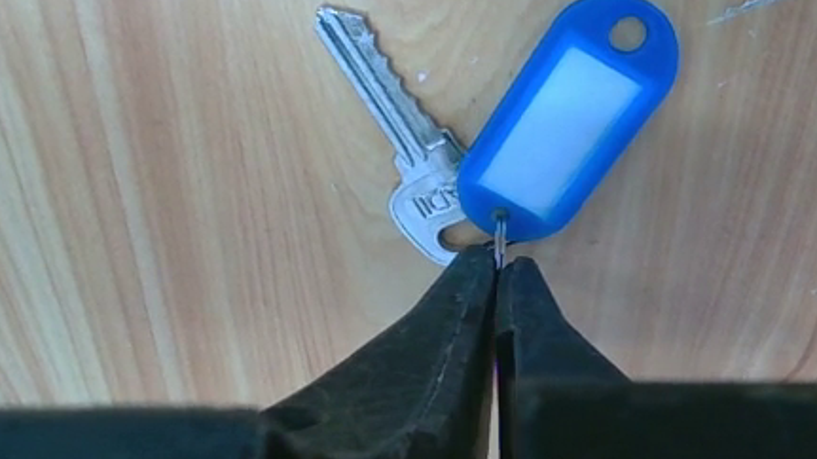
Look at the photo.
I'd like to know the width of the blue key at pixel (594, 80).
roughly 2.1 centimeters
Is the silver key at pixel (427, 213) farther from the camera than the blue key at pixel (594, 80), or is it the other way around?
the silver key
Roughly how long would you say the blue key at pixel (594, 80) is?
roughly 4.8 centimeters
